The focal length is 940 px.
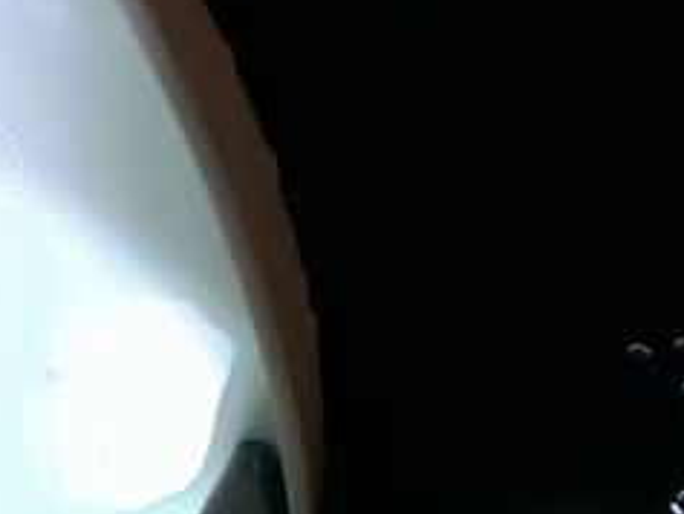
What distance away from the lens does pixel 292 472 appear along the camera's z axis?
0.286 feet

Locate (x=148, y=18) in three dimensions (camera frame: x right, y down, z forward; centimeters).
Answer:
(-1.8, -2.2, 8.6)

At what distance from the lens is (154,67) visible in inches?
3.48

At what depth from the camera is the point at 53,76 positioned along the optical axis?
94 millimetres

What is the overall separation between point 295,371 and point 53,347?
38mm

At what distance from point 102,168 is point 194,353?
0.87 inches

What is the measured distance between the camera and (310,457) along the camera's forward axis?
3.43 inches

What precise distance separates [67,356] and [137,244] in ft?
0.067

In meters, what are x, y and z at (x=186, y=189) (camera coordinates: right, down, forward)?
(-0.016, -0.007, 0.093)

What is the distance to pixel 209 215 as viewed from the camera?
92 millimetres

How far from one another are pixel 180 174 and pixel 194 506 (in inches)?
1.60

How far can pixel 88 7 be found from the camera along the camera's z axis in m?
0.088

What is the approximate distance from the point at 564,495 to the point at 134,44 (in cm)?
6.0

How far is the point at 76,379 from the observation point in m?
0.111

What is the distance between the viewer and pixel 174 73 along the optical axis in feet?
0.287

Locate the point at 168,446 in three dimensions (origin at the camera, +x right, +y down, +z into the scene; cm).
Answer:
(-2.0, 2.1, 10.8)

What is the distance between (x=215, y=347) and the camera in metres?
0.099
